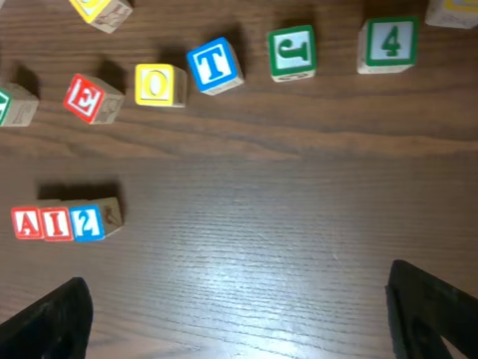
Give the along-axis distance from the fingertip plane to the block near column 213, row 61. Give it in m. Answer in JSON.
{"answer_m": 0.169}
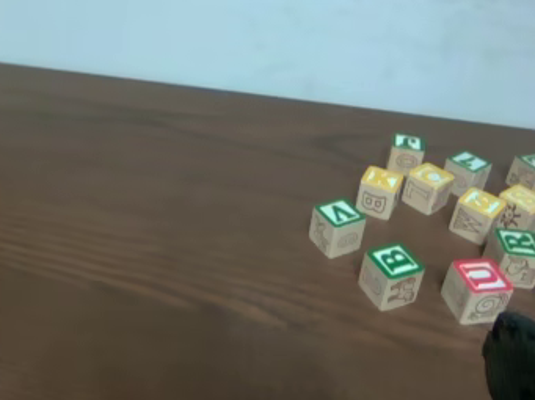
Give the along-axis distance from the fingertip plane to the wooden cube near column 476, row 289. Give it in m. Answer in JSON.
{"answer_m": 0.186}
